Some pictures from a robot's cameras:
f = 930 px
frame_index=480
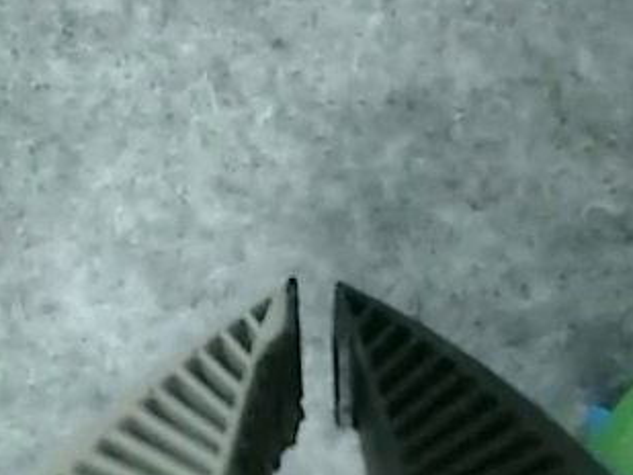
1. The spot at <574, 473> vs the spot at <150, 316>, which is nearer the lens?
the spot at <574, 473>
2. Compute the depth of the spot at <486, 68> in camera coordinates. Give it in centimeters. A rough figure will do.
13 cm
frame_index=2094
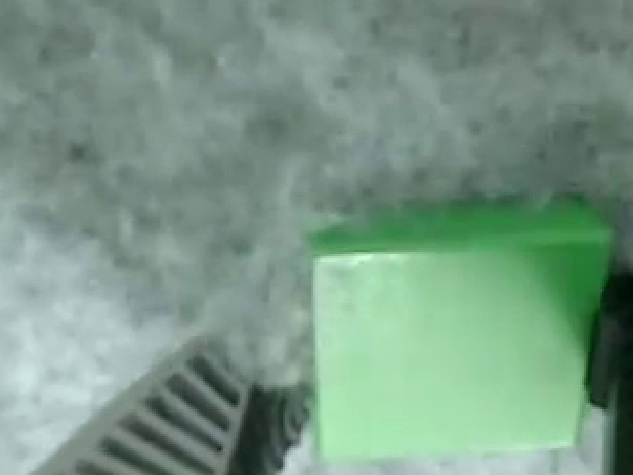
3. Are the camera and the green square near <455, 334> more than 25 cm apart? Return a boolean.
false
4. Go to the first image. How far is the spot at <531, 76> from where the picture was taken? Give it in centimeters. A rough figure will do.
13 cm
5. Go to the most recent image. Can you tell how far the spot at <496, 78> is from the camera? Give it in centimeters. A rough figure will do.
9 cm
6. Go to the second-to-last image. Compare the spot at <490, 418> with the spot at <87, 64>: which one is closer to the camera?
the spot at <490, 418>
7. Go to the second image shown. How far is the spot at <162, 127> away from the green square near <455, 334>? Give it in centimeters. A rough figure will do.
4 cm
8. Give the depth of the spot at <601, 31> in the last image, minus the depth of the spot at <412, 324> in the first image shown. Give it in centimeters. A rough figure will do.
-3 cm
